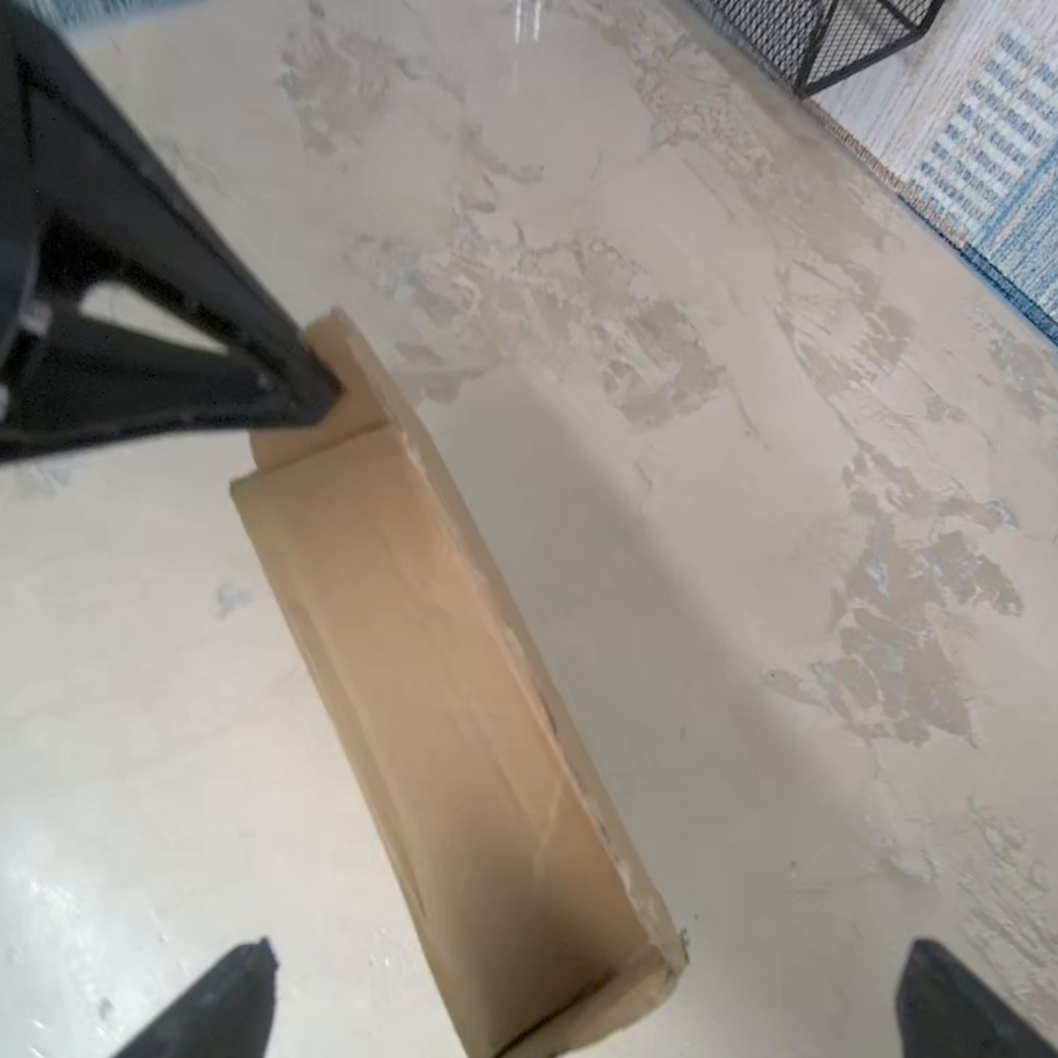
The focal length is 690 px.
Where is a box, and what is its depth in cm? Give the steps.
Position in the image: (424, 653)
Edges: (339, 740), (533, 642)
Apparent size = √((533 - 339)² + (740 - 642)²) = 217 px
True size ≈ 5.1 cm
Distance = focal length · true size / apparent size = 690 · 5.1 / 217 = 16.2 cm
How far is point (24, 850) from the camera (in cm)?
27.6
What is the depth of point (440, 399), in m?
0.386
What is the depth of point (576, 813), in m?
0.156
